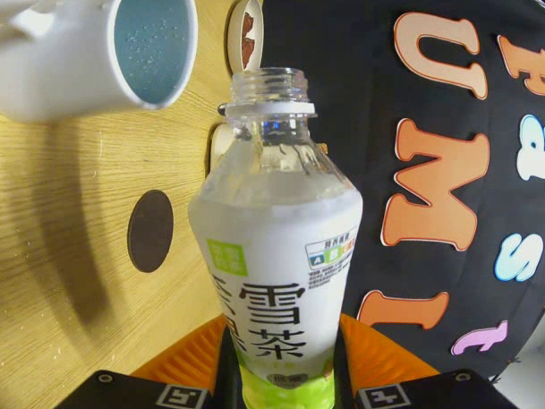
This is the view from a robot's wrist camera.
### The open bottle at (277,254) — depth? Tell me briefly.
Roughly 0.080m.

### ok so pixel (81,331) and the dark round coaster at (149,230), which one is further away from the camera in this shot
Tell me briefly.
The dark round coaster at (149,230).

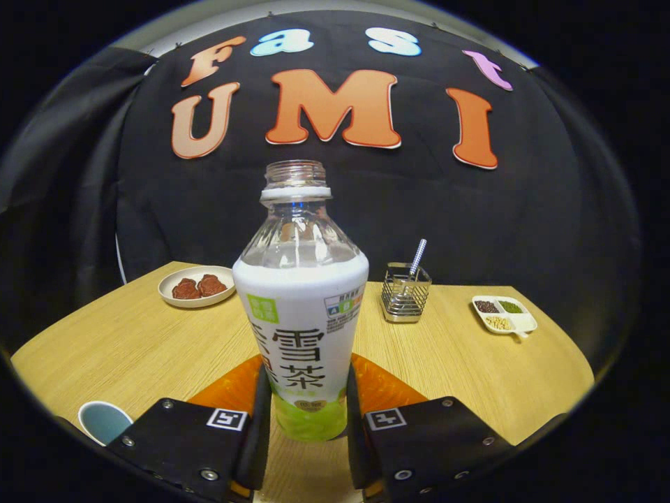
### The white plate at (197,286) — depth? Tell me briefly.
Roughly 0.495m.

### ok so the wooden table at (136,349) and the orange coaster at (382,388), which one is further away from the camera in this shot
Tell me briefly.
The wooden table.

